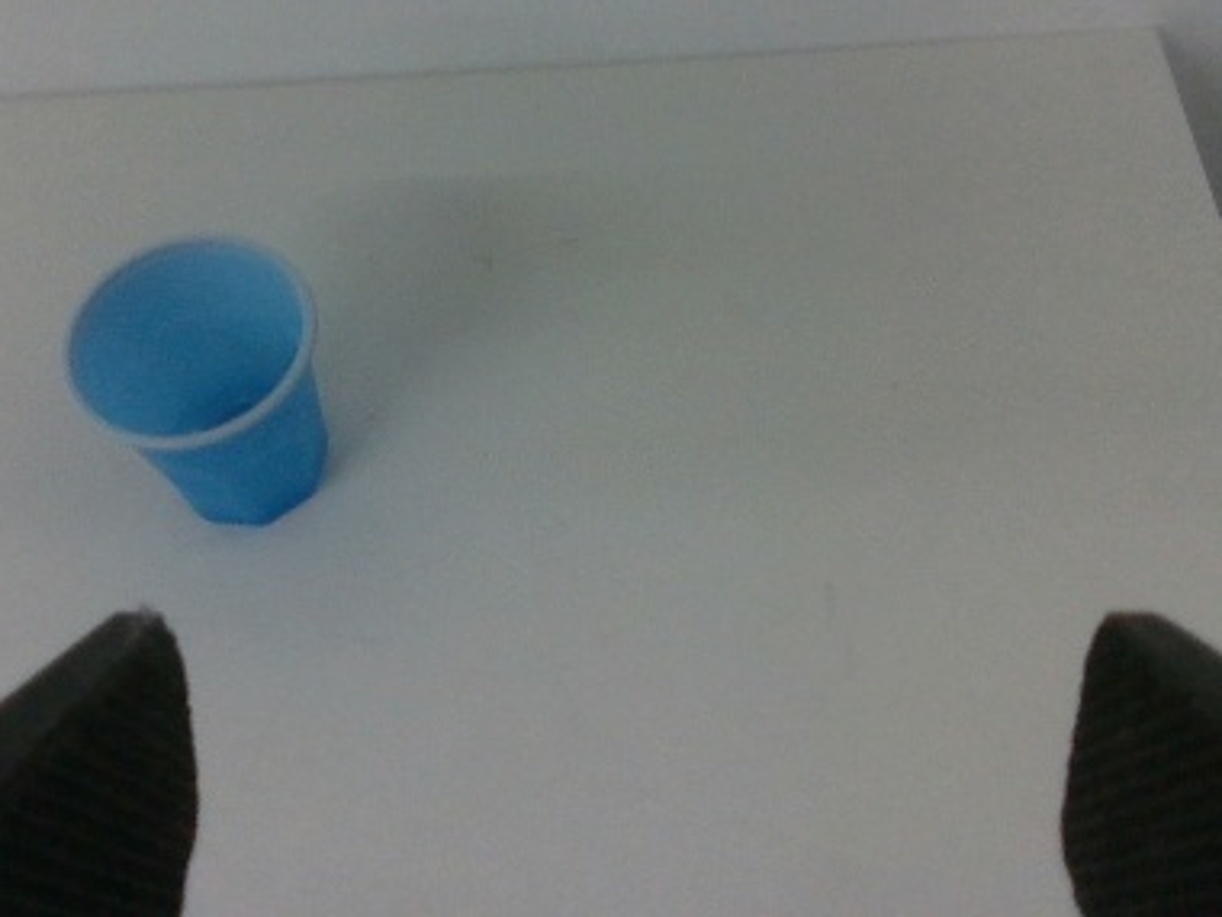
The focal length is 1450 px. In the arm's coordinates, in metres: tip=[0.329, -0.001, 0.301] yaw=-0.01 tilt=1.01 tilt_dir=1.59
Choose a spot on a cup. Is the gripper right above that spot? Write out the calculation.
Cup: at (207, 387)
Going straight down, the gripper lands: below the picture
Gap right in the picture ≈ -0.134 m
Gap up in the picture ≈ 0.232 m
Picture right, in the arm's axes = (cos(yaw), sin(yaw)) = (cos(-0.01), sin(-0.01)) = (1.000, -0.010)
Picture up, in the arm's axes = (-sin(yaw), cos(yaw)) = (0.010, 1.000)
Move = gap right × picture right + gap up × picture up = -0.134 × (1.000, -0.010) + 0.232 × (0.010, 1.000) = (-0.132, 0.233) m
New position = tip + move = (0.329, -0.001) + (-0.132, 0.233) = (0.197, 0.232) m
Distance to move = √((-0.132)² + 0.233²) = 0.268 m
Lined up (within 0.02 m)? 0.268 ≥ 0.02, so no
